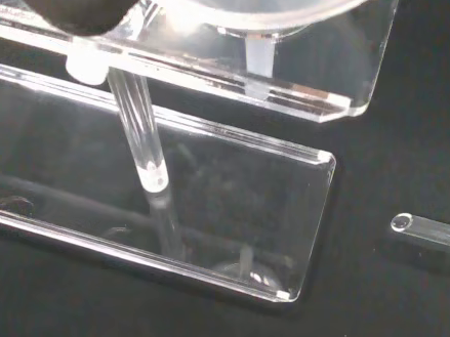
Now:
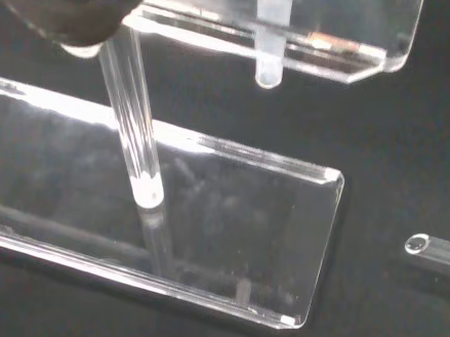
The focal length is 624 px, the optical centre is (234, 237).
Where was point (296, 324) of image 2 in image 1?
[291, 298]
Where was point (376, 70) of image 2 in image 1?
[342, 114]
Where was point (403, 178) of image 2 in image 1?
[392, 157]
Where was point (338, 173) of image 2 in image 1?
[330, 155]
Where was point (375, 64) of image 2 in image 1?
[341, 110]
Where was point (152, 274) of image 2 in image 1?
[160, 254]
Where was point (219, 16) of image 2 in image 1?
[208, 69]
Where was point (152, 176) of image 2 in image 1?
[157, 165]
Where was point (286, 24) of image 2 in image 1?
[268, 75]
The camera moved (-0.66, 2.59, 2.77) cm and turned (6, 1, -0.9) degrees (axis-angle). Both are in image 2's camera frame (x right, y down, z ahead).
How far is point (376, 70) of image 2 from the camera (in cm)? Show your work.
Match in image 1: (342, 114)
Lens distortion: small
Corrected for the turn = (342, 114) rotated by (-6, -1, 0.9) degrees = (331, 183)
Disparity in y = 183 - 70 = 113 px
Pixels from centre = 183 - 237 = -54 px
Depth = (focal length * move down - pixels from centre * move ahead) / disparity = (624 * 2.59 - (-54) * 2.77) / 113 = (1616.16 - (-149.58)) / 113 = 1765.74 / 113 = 15.6 cm
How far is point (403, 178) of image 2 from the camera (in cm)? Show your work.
Match in image 1: (392, 157)
Lens distortion: small
Corrected for the turn = (392, 157) rotated by (-6, -1, 0.9) degrees = (380, 225)
Disparity in y = 225 - 178 = 47 px
Pixels from centre = 225 - 237 = -12 px
Depth = (focal length * move down - pixels from centre * move ahead) / disparity = (624 * 2.59 - (-12) * 2.77) / 47 = (1616.16 - (-33.24)) / 47 = 1649.4 / 47 = 35.1 cm
